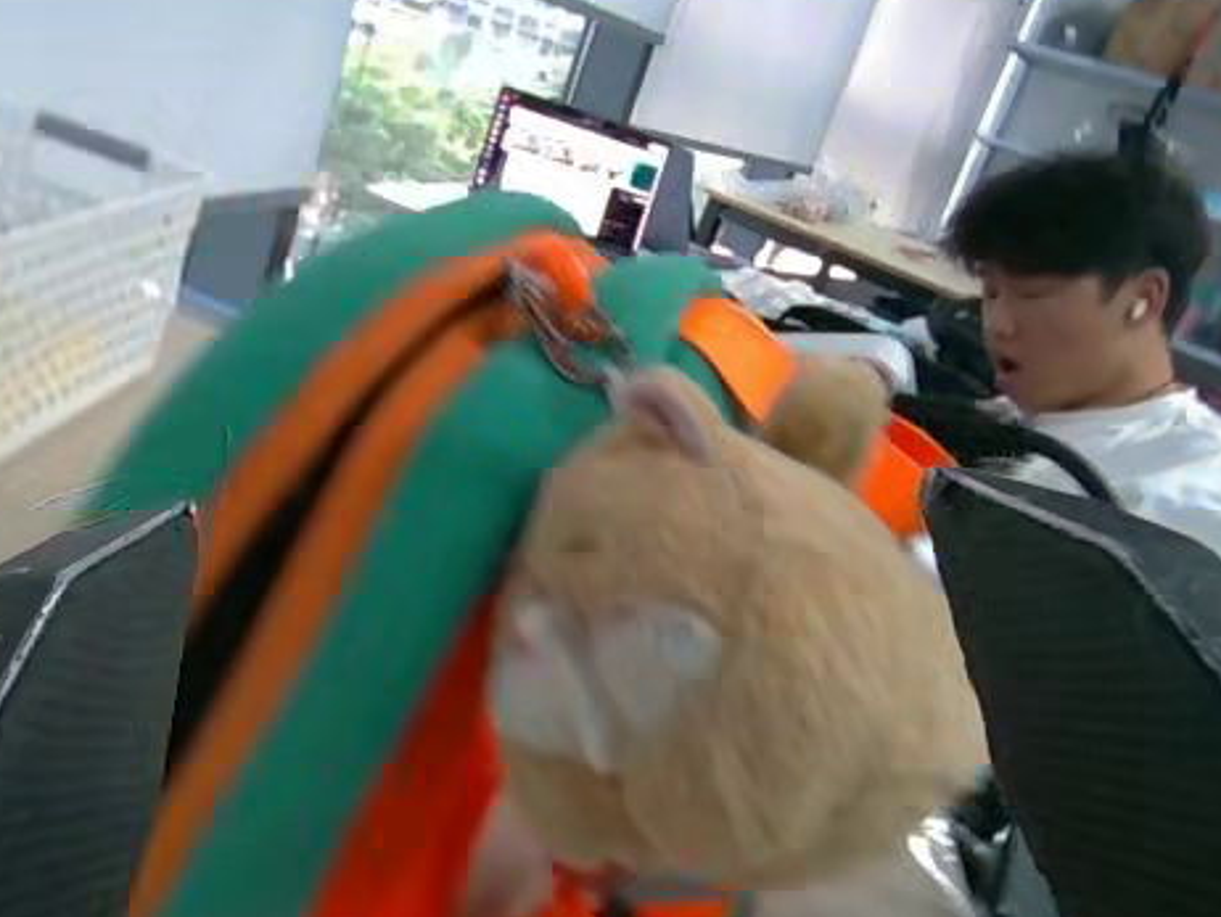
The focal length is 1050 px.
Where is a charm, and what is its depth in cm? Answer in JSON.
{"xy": [733, 630], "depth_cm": 15.6}
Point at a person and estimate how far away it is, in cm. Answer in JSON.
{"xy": [1103, 334], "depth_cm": 89.9}
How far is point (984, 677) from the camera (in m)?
0.094
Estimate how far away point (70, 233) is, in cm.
47.9
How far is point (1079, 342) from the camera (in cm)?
90.4
